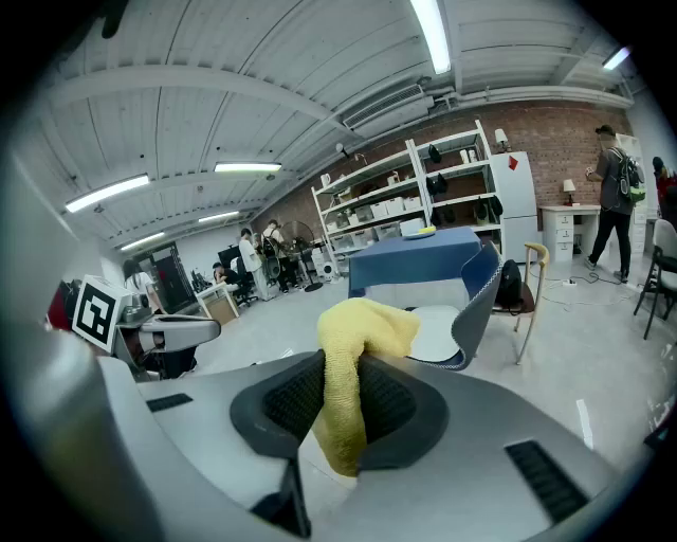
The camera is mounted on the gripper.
[request] depth from camera for point (351, 226)
[reply] 2.86 meters
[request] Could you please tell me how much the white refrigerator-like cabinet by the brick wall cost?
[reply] I'm afraid the photo doesn't show what it cost.
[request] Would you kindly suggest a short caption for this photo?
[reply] Gripper holding a yellow cloth indoors
[request] Estimate the distance between the camera and point (334, 190).
[reply] 3.08 meters
[request] I want to know how far the chair at (475, 308) is from the camera.
[reply] 0.37 meters
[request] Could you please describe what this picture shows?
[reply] A gripper holds a yellow cloth in a large room with a blue-covered table, chairs, white shelving, a brick wall and several people in the background.
